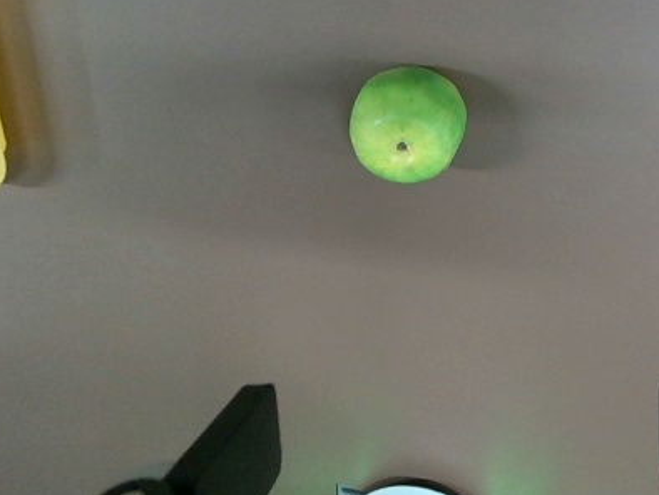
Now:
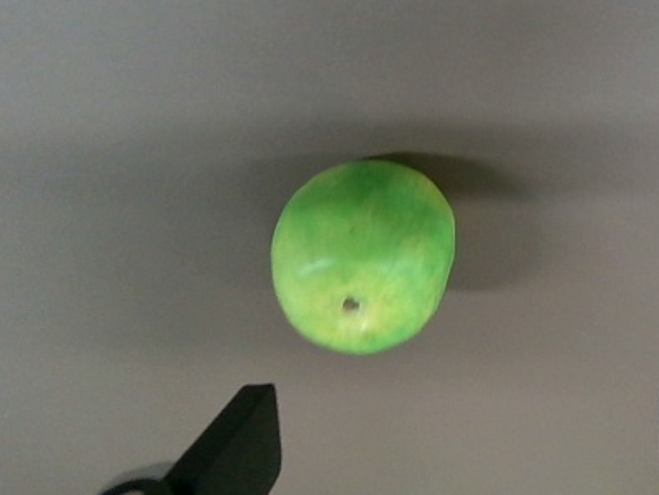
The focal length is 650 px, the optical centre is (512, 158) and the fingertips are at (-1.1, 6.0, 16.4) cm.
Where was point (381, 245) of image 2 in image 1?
[427, 110]
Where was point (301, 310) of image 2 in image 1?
[371, 146]
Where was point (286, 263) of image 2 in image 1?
[366, 115]
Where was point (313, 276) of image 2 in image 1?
[383, 124]
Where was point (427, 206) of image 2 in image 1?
[454, 97]
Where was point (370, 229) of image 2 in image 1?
[421, 100]
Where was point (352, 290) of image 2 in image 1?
[405, 136]
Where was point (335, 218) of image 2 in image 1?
[401, 91]
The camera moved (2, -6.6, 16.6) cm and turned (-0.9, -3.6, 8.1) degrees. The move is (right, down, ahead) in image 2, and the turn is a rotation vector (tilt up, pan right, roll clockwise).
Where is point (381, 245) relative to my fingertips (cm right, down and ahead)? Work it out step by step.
In image 1: (427, 110)
Lens distortion: small
Corrected for the turn = (427, 110) rotated by (0.9, 3.6, -8.1) degrees = (461, 110)
Parallax in y = 110 - 245 = -135 px
Pixels from centre = 110 - 158 = -48 px
Depth = (focal length · move down - pixels from centre · move ahead) / parallax = (650 · (-6.6) - (-48) · 16.6) / (-135) = (-4290 - (-796.8)) / (-135) = -3493.2 / (-135) = 25.9 cm
Right of the camera = (x - centre x) · depth / focal length = (381 - 512) · 25.9 / 650 = -5.2 cm
Down from the camera = (y - centre y) · depth / focal length = (245 - 158) · 25.9 / 650 = 3.5 cm
Offset = (right, down, depth) - fingertips = (-5.2, 3.5, 25.9) - (-1.1, 6.0, 16.4) = (-4.1, -2.5, 9.5) cm
Between the fingers? no
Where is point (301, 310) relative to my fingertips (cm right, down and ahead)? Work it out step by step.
In image 1: (371, 146)
Lens distortion: small
Corrected for the turn = (371, 146) rotated by (0.9, 3.6, -8.1) degrees = (412, 153)
Parallax in y = 153 - 310 = -157 px
Pixels from centre = 153 - 158 = -5 px
Depth = (focal length · move down - pixels from centre · move ahead) / parallax = (650 · (-6.6) - (-5) · 16.6) / (-157) = (-4290 - (-83)) / (-157) = -4207 / (-157) = 26.8 cm
Right of the camera = (x - centre x) · depth / focal length = (301 - 512) · 26.8 / 650 = -8.7 cm
Down from the camera = (y - centre y) · depth / focal length = (310 - 158) · 26.8 / 650 = 6.3 cm
Offset = (right, down, depth) - fingertips = (-8.7, 6.3, 26.8) - (-1.1, 6.0, 16.4) = (-7.6, 0.3, 10.4) cm
Between the fingers? no
